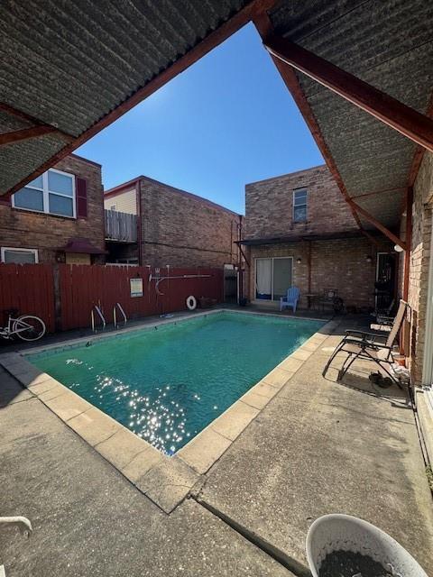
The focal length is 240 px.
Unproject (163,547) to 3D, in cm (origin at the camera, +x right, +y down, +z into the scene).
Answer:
(-30, 147, 135)

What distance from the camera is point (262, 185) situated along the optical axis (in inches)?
462

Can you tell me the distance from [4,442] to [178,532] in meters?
2.00

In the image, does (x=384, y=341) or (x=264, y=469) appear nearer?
(x=264, y=469)

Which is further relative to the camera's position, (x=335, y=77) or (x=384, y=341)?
(x=384, y=341)

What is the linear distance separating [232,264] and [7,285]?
13.5 metres

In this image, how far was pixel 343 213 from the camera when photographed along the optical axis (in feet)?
32.2

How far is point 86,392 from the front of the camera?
151 inches

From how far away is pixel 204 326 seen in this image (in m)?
8.48

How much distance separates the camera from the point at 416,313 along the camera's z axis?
3.07 meters

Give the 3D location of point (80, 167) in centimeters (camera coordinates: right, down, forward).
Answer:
(-540, -483, 945)

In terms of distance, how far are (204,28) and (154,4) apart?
0.33 meters

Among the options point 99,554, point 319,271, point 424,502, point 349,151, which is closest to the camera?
point 99,554

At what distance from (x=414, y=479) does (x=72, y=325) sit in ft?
25.3

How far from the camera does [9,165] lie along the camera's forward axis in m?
3.73

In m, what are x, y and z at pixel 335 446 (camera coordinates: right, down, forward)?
(1.08, 1.44, 2.16)

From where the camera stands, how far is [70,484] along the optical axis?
5.89ft

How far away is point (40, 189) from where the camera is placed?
841cm

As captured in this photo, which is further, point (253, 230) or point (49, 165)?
point (253, 230)

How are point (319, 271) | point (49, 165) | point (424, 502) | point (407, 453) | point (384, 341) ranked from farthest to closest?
point (319, 271) > point (384, 341) > point (49, 165) > point (407, 453) > point (424, 502)

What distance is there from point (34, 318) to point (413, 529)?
7.59 m

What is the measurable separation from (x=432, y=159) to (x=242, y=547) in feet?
12.3

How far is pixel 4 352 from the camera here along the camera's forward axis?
5.03 meters
